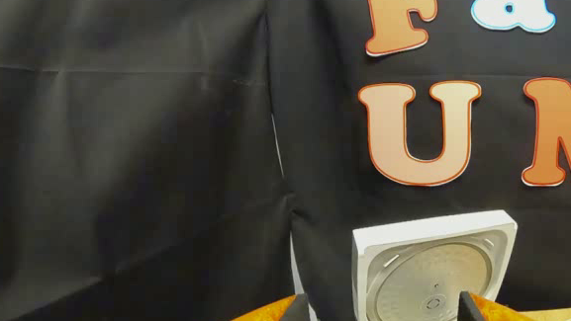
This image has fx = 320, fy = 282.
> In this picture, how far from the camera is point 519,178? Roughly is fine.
It's roughly 59 centimetres from the lens.
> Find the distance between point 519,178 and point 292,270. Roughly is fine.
Close to 77 centimetres.
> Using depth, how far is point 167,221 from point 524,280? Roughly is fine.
My estimate is 88 centimetres.
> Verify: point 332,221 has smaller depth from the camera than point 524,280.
no
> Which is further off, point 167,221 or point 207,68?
My answer is point 207,68.
